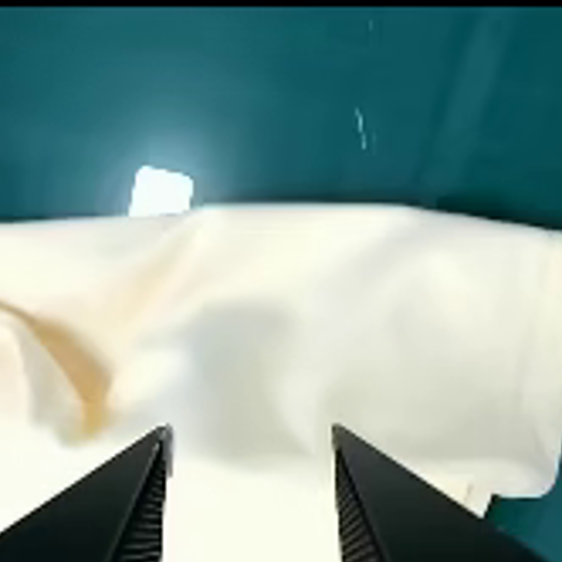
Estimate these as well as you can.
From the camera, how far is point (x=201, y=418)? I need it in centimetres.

It's roughly 24.7 cm from the lens.

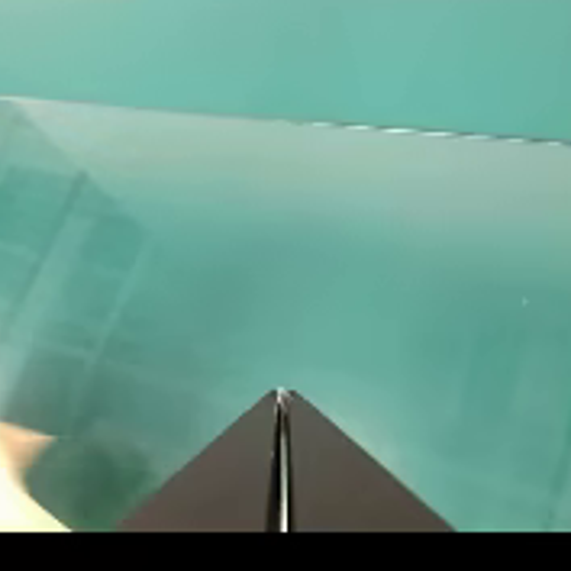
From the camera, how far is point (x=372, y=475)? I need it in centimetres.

It's roughly 12.5 cm from the lens.

